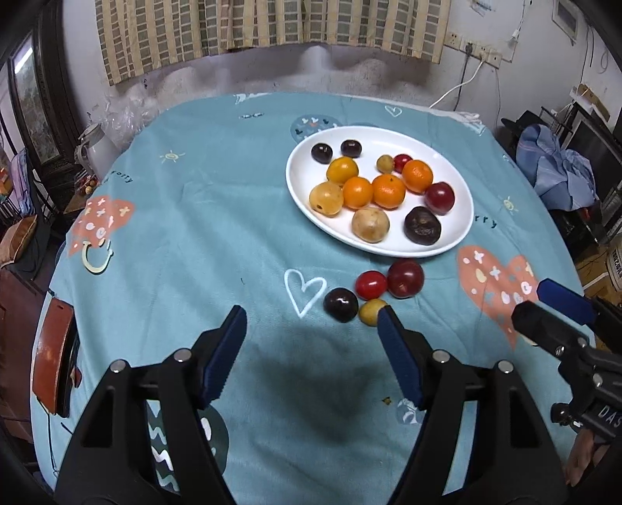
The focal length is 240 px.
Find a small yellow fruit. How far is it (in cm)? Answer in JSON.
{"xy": [369, 310], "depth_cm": 20.1}
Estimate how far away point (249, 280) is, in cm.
23.4
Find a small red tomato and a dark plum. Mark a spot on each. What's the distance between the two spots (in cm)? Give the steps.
Small red tomato: at (371, 284), depth ~ 21.2 cm
Dark plum: at (341, 304), depth ~ 20.0 cm
Offset across the image ~ 3.2 cm
Depth offset = 21.2 - 20.0 = 1.2 cm
Total distance = sqrt(offset across the image**2 + depth offset**2) = sqrt(3.2**2 + 1.2**2) = 3.4 cm
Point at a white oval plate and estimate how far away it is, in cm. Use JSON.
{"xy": [446, 163], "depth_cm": 31.4}
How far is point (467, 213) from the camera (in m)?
0.258
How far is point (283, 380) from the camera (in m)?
0.180
